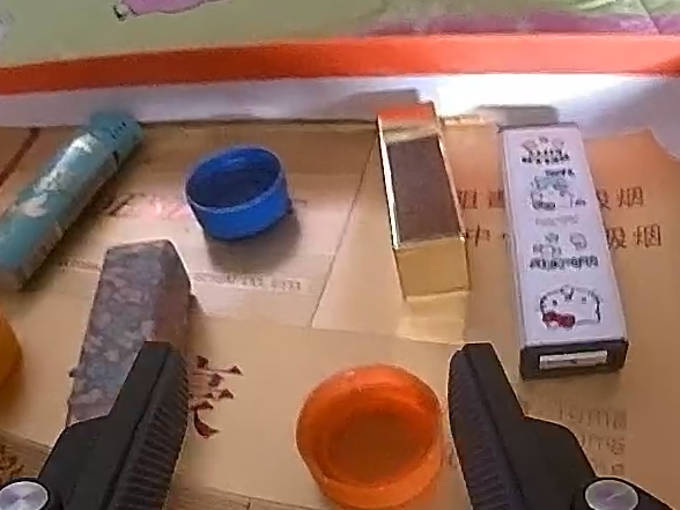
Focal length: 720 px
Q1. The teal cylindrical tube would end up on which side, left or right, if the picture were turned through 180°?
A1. right

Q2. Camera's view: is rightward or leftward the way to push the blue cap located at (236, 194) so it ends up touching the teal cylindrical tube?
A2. leftward

